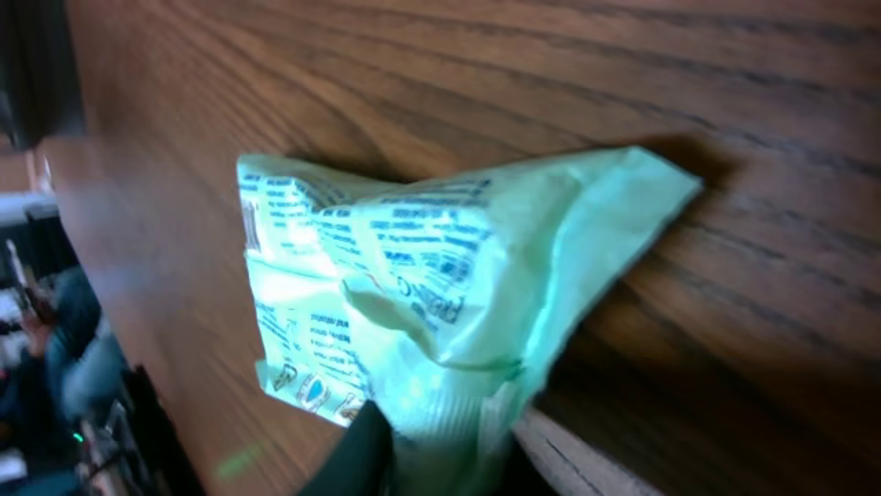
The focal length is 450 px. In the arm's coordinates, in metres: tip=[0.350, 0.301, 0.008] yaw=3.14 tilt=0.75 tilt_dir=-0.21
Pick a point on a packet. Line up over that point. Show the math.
Packet: at (430, 281)
Spot straight below the gripper: (486, 375)
Error right in the image ~ 0.005 m, after correcting for the viewing angle (in raw pixels, the point is left of the landing spot)
Error up in the image ~ 0.033 m
Image right, in the arm's axes = (cos(yaw), sin(yaw)) = (cos(3.14), sin(3.14)) = (-1.000, 0.002)
Image up, in the arm's axes = (-sin(yaw), cos(yaw)) = (-0.002, -1.000)
Move = error right * image right + error up * image up = 0.005 * (-1.000, 0.002) + 0.033 * (-0.002, -1.000) = (-0.005, -0.033) m
Goal = tip + move = (0.350, 0.301) + (-0.005, -0.033) = (0.345, 0.268) m
Distance to move = sqrt((-0.005)**2 + (-0.033)**2) = 0.033 m
Lined up before moving (within 0.02 m)? 0.033 >= 0.02, so no
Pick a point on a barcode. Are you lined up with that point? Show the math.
Barcode: at (249, 205)
Spot straight below the gripper: (486, 375)
Error right in the image ~ -0.072 m
Error up in the image ~ 0.035 m
Image right, in the arm's axes = (cos(yaw), sin(yaw)) = (cos(3.14), sin(3.14)) = (-1.000, 0.002)
Image up, in the arm's axes = (-sin(yaw), cos(yaw)) = (-0.002, -1.000)
Move = error right * image right + error up * image up = -0.072 * (-1.000, 0.002) + 0.035 * (-0.002, -1.000) = (0.072, -0.035) m
Goal = tip + move = (0.350, 0.301) + (0.072, -0.035) = (0.422, 0.266) m
Distance to move = sqrt(0.072**2 + (-0.035)**2) = 0.080 m
Lined up (within 0.02 m)? 0.080 >= 0.02, so no
